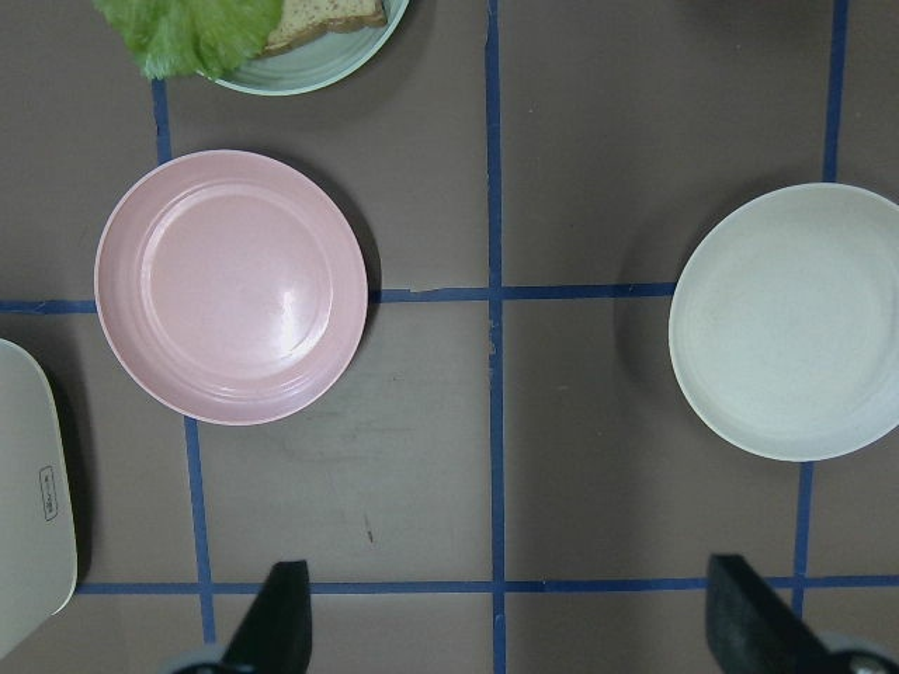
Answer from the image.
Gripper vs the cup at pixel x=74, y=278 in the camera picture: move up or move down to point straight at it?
can't see any cup
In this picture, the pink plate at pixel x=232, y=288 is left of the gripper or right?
left
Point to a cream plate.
x=790, y=320
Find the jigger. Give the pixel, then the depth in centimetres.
not found
